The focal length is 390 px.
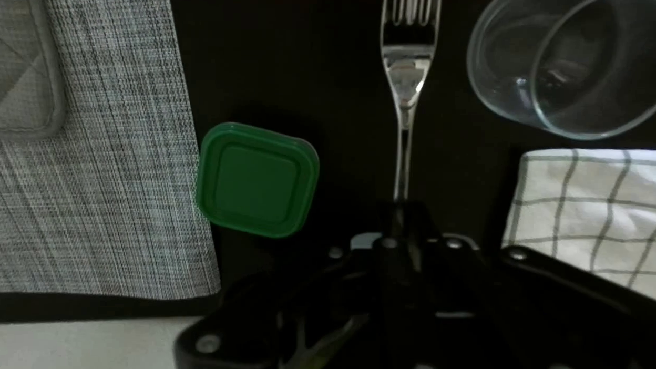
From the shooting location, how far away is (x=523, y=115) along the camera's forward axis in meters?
0.27

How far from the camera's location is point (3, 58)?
0.948ft

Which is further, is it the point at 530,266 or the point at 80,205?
the point at 80,205

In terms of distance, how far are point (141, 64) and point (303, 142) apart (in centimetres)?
13.9

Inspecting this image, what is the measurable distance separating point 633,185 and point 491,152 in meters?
0.11

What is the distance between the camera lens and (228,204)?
30.8 centimetres

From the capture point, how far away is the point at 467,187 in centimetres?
33.2

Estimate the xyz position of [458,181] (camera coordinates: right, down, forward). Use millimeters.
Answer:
(111, -2, 330)

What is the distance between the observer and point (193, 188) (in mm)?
337

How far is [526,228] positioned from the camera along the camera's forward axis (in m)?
0.33

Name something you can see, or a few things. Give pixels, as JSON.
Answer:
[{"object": "glass cup", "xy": [506, 74]}]

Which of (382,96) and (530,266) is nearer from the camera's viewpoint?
(530,266)

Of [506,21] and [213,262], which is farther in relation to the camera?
[213,262]

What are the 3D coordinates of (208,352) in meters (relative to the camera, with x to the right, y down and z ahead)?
(-0.025, 0.035, 0.080)

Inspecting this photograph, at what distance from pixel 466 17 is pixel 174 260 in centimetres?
32.4

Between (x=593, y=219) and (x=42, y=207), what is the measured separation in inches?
19.19

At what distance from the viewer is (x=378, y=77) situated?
0.962ft

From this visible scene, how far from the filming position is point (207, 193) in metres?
0.30
